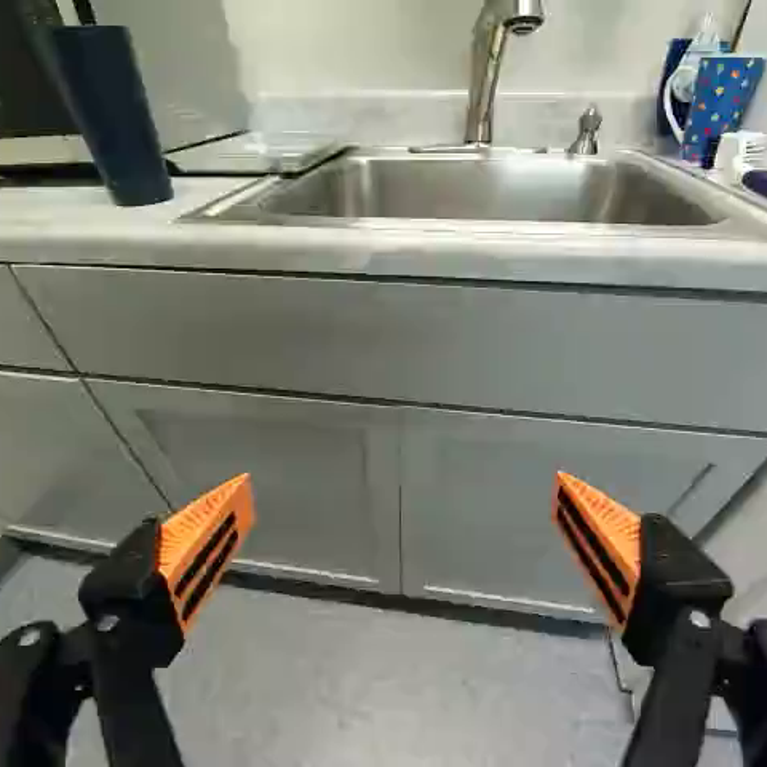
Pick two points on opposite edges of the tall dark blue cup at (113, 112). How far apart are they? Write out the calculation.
Actual size ≈ 7.2 cm
Edges: (76, 124), (145, 103)
Size in pixels = √((145 − 76)² + (124 − 103)²) = 72 px
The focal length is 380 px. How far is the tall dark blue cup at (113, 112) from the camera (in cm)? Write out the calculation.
Depth = focal length × actual size ÷ size in pixels = 380 × 7.2 ÷ 72 = 38.0 cm
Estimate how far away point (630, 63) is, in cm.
66.2
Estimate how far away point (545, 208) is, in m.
0.682
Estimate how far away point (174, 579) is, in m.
0.119
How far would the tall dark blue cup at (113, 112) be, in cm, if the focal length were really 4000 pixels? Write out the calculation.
Depth = focal length × actual size ÷ size in pixels = 4000 × 7.2 ÷ 72 = 400.0 cm
